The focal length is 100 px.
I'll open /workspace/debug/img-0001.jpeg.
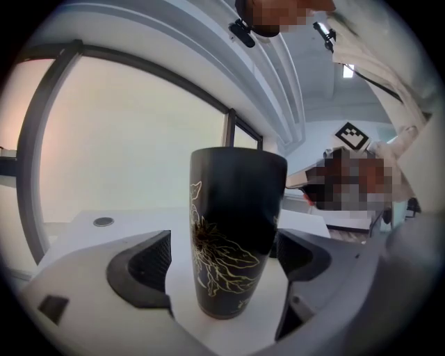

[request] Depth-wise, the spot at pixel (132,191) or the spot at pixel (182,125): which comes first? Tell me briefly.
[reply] The spot at pixel (132,191).
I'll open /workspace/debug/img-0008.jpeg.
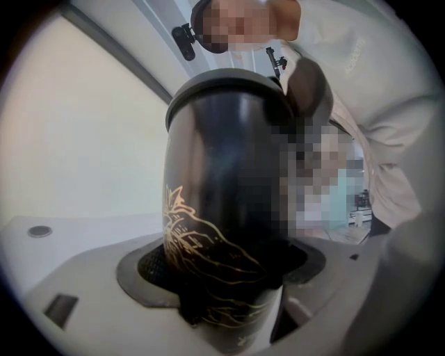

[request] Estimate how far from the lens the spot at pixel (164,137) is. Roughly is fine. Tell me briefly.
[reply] Around 94 centimetres.
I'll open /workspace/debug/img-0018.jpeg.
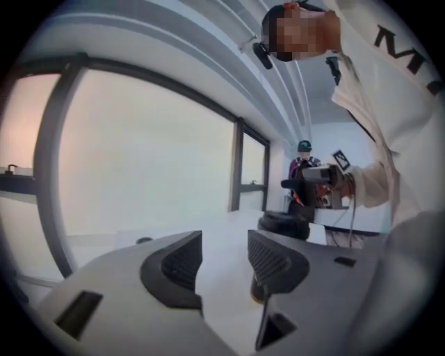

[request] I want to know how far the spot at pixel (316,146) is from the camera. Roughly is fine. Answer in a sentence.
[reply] I'd estimate 209 centimetres.
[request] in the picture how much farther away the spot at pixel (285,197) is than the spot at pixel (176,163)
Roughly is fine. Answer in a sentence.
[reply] It's 127 centimetres deeper.
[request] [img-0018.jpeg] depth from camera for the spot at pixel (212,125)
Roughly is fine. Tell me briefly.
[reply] Roughly 108 centimetres from the viewpoint.
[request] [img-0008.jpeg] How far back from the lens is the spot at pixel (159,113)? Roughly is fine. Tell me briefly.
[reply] Somewhere near 84 centimetres.
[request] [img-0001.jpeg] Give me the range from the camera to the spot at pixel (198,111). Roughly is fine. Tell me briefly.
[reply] 97 centimetres, roughly.
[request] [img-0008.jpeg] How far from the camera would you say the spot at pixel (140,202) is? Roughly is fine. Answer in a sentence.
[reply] It's about 70 centimetres away.
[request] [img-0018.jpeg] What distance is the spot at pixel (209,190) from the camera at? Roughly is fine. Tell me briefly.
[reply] Approximately 109 centimetres.
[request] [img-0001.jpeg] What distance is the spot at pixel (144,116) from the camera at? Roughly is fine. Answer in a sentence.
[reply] That's 61 centimetres.
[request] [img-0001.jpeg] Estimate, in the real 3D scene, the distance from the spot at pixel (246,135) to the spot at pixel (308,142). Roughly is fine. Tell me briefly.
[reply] Somewhere around 190 centimetres.
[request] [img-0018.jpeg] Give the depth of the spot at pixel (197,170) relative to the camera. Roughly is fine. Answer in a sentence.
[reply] Its depth is about 98 centimetres.
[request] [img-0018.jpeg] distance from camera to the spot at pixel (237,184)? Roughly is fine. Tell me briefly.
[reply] Looks like 125 centimetres.
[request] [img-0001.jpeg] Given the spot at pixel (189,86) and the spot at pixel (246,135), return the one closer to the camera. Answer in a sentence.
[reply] The closer one is the spot at pixel (189,86).
